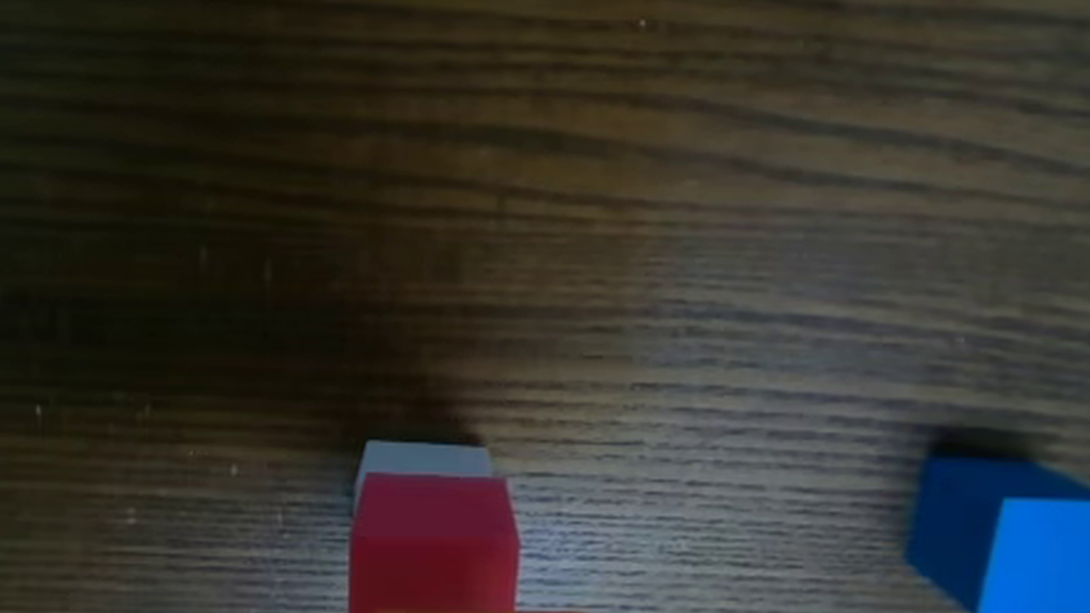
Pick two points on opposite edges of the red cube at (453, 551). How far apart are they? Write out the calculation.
Actual size ≈ 2.5 cm
Edge pixels: (352, 551), (517, 551)
Apparent size = 517 - 352 = 165 px
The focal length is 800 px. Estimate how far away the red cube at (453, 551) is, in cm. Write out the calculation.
Distance = focal length * actual size / apparent size = 800 * 2.5 / 165 = 12.1 cm
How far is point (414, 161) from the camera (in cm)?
15.8
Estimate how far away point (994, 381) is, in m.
0.174
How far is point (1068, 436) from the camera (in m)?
0.177
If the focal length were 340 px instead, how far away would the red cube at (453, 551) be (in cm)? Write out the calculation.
Distance = focal length * actual size / apparent size = 340 * 2.5 / 165 = 5.2 cm
